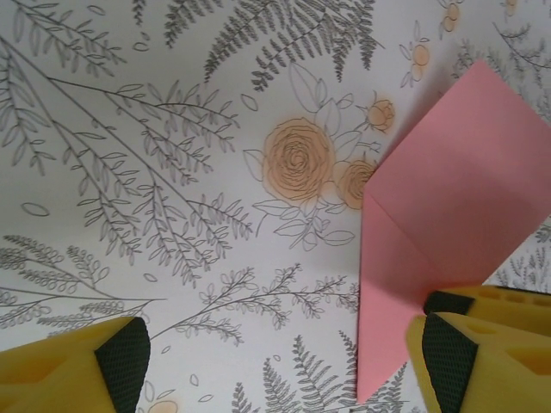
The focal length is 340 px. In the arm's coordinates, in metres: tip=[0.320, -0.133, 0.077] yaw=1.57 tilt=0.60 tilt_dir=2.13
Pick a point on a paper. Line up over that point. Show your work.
Paper: at (448, 224)
Where the gripper would land: (211, 267)
Offset right in the image ~ 0.132 m
Offset up in the image ~ 0.008 m
Image right, in the arm's axes = (cos(yaw), sin(yaw)) = (cos(1.57), sin(1.57)) = (0.001, 1.000)
Image up, in the arm's axes = (-sin(yaw), cos(yaw)) = (-1.000, 0.001)
Move = offset right * image right + offset up * image up = 0.132 * (0.001, 1.000) + 0.008 * (-1.000, 0.001) = (-0.008, 0.132) m
Goal = tip + move = (0.320, -0.133) + (-0.008, 0.132) = (0.312, -0.001) m
Length of the move = sqrt((-0.008)**2 + 0.132**2) = 0.132 m
Lined up before the move (within 0.02 m)? 0.132 >= 0.02, so no
